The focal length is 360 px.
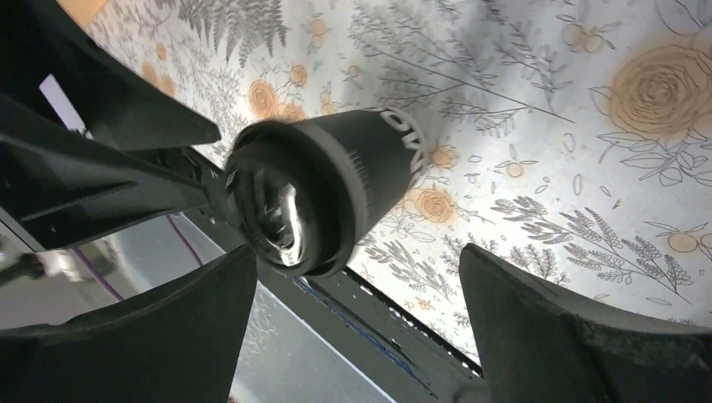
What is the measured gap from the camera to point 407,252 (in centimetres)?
30.2

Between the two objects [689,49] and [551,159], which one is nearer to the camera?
[689,49]

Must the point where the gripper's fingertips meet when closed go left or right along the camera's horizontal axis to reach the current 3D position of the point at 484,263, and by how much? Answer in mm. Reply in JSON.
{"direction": "right", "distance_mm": 42}

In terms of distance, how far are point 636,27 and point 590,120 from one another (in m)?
0.044

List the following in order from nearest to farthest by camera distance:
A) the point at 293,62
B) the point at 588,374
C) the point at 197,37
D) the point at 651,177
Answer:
the point at 588,374 → the point at 651,177 → the point at 293,62 → the point at 197,37

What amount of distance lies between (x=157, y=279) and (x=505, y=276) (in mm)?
834

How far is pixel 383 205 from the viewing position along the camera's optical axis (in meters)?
0.195

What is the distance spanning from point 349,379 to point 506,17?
40.2cm

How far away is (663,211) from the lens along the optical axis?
0.603ft

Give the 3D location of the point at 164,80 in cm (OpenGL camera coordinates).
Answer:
(-23.3, 15.1, -43.2)

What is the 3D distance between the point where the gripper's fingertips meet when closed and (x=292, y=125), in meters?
0.068

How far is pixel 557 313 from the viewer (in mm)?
77

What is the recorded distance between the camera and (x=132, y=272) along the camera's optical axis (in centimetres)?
87.6

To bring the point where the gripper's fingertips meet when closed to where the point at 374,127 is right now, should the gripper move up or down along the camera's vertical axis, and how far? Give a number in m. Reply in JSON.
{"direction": "up", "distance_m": 0.063}

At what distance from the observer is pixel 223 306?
0.113 m

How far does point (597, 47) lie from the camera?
174mm

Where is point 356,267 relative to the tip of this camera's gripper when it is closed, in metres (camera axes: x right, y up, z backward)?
(-0.002, -0.041, -0.201)

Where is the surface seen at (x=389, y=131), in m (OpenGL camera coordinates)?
(0.017, 0.043, -0.212)

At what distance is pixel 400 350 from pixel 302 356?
0.179m

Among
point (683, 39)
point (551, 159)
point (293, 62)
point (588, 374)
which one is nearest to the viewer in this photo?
point (588, 374)

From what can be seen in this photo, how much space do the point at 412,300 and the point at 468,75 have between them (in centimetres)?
19.4

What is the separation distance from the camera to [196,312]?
0.095 meters

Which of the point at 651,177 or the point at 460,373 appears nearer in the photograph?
the point at 651,177

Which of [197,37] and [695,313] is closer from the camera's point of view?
[695,313]

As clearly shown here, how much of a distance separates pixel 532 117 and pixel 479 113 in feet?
0.102

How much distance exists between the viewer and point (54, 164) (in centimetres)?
16.0

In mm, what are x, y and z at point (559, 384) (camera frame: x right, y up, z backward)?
(42, -37, -75)
